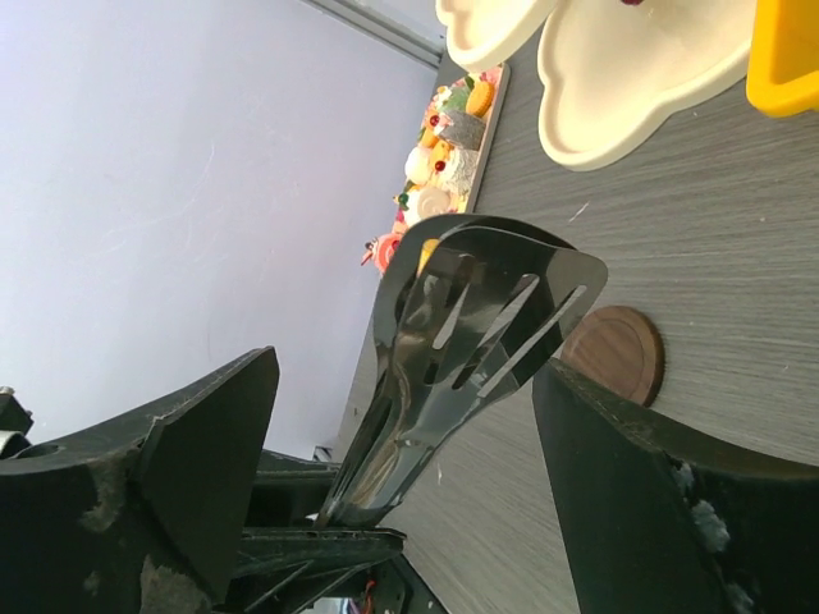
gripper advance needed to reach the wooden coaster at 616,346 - 12 cm
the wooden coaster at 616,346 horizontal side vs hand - Right
